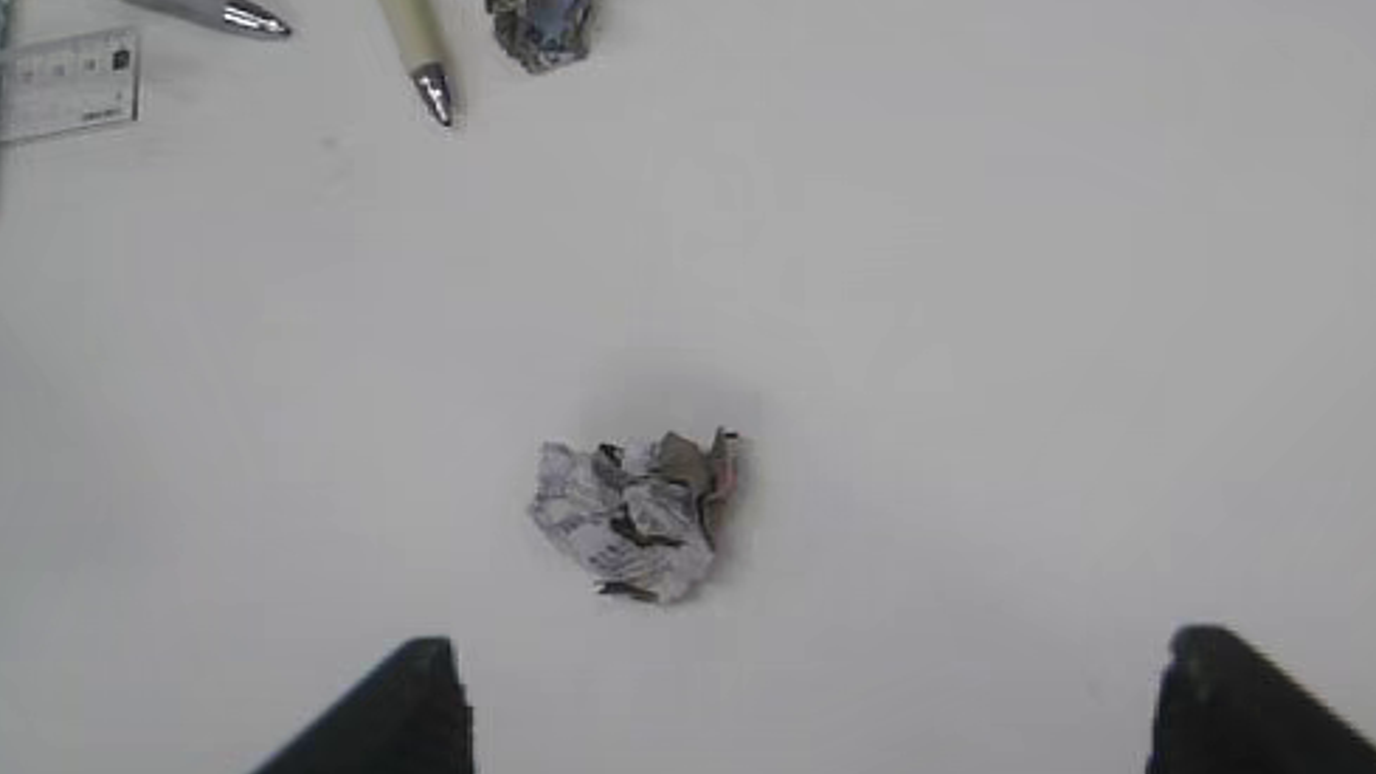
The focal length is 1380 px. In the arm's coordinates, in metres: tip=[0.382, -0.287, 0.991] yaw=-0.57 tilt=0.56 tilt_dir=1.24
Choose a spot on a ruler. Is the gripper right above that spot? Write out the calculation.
Ruler: pixel (23, 97)
Going straight down, the gripper lands at: (917, 589)
Gap right in the picture ≈ -0.250 m
Gap up in the picture ≈ 0.138 m
Picture right, in the arm's axes = (cos(yaw), sin(yaw)) = (cos(-0.57), sin(-0.57)) = (0.842, -0.540)
Picture up, in the arm's axes = (-sin(yaw), cos(yaw)) = (0.540, 0.842)
Move = gap right × picture right + gap up × picture up = -0.250 × (0.842, -0.540) + 0.138 × (0.540, 0.842) = (-0.136, 0.251) m
Target = tip + move = (0.382, -0.287) + (-0.136, 0.251) = (0.246, -0.036) m
Distance to move = √((-0.136)² + 0.251²) = 0.285 m
Lined up (within 0.02 m)? 0.285 ≥ 0.02, so no
